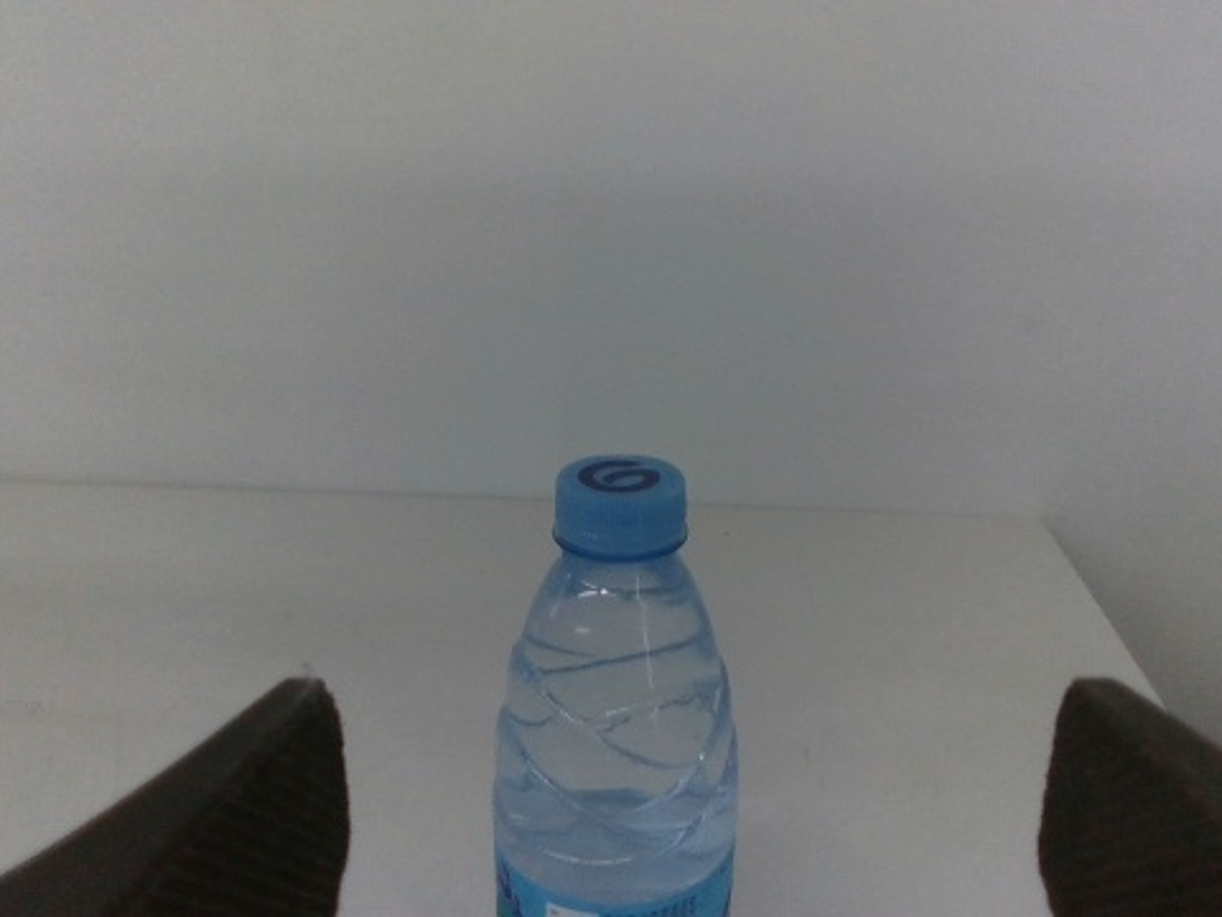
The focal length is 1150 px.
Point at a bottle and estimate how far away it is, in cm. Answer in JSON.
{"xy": [617, 739], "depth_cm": 26.7}
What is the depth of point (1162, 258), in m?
0.597
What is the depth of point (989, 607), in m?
0.562
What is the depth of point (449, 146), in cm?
59.2
